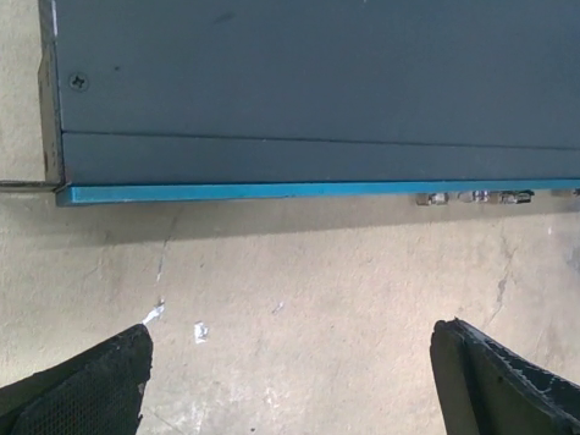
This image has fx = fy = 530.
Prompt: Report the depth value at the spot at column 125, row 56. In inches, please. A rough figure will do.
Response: About 6in.

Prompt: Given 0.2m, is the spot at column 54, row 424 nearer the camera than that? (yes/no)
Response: Yes.

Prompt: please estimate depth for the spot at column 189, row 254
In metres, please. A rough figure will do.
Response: About 0.22m.

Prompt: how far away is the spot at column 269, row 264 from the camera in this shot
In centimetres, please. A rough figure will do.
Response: About 23cm.

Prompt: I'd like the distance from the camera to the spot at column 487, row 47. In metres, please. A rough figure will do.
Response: About 0.24m.

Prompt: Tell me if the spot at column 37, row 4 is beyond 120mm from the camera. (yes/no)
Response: Yes.

